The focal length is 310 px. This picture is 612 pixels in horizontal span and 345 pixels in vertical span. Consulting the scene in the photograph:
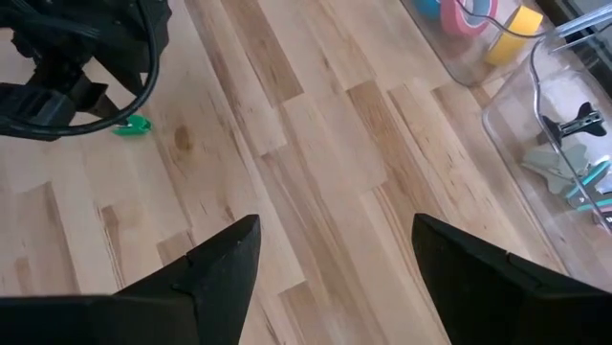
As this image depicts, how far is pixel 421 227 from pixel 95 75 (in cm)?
44.3

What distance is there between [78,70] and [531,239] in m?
0.454

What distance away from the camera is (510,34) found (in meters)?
0.320

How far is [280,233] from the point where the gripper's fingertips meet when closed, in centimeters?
23.6

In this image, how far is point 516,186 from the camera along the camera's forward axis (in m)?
0.342

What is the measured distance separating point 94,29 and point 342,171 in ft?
0.831

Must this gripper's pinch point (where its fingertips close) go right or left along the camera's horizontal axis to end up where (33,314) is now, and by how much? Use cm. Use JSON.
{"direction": "left", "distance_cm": 4.3}

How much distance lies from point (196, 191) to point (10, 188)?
21.8 cm

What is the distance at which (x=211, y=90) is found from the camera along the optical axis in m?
0.379

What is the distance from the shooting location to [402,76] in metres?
0.377

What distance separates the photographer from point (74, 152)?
0.364 meters

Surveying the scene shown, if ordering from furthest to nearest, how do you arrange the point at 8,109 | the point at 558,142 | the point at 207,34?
the point at 207,34
the point at 558,142
the point at 8,109

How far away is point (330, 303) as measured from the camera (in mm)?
319

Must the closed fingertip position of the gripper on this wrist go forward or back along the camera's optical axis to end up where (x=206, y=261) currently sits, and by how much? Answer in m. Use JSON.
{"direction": "back", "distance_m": 0.037}

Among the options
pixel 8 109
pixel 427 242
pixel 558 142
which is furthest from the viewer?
pixel 558 142

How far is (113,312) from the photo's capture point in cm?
3.8

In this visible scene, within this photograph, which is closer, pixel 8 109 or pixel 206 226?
pixel 8 109

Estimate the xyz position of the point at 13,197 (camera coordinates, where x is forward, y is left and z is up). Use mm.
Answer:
(353, 340, -29)

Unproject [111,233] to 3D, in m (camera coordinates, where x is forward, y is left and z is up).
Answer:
(0.341, 0.220, -0.067)

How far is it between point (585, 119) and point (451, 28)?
6.61 inches

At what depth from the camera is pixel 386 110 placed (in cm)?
36.7

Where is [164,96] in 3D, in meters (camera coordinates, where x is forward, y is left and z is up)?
(0.379, 0.178, 0.093)

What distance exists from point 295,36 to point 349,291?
1.013 ft

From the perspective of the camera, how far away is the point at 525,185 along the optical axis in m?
0.341

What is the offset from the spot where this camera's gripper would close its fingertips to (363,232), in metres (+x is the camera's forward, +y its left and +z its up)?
(0.226, -0.046, -0.045)

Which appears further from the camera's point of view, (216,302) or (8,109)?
(8,109)
